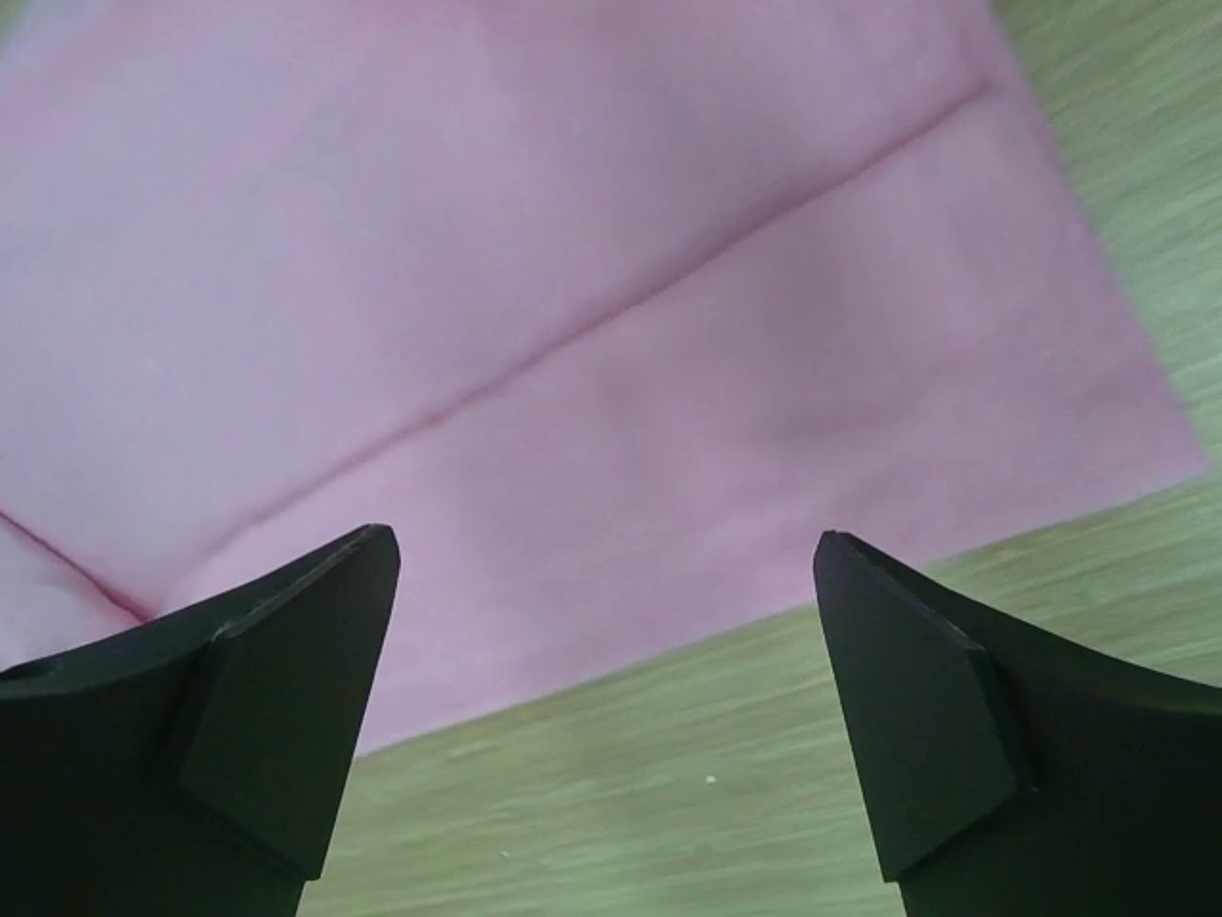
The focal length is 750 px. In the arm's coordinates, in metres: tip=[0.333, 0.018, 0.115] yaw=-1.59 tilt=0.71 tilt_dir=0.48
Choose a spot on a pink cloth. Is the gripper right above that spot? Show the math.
Pink cloth: pixel (613, 297)
Spot straight below the gripper: (723, 440)
Offset right in the picture ≈ -0.038 m
Offset up in the picture ≈ 0.044 m
Picture right, in the arm's axes = (cos(yaw), sin(yaw)) = (cos(-1.59), sin(-1.59)) = (-0.019, -1.000)
Picture up, in the arm's axes = (-sin(yaw), cos(yaw)) = (1.000, -0.019)
Move = offset right × picture right + offset up × picture up = -0.038 × (-0.019, -1.000) + 0.044 × (1.000, -0.019) = (0.045, 0.037) m
New position = tip + move = (0.333, 0.018) + (0.045, 0.037) = (0.378, 0.055) m
Distance to move = √(0.045² + 0.037²) = 0.058 m
Lined up (within 0.02 m)? 0.058 ≥ 0.02, so no
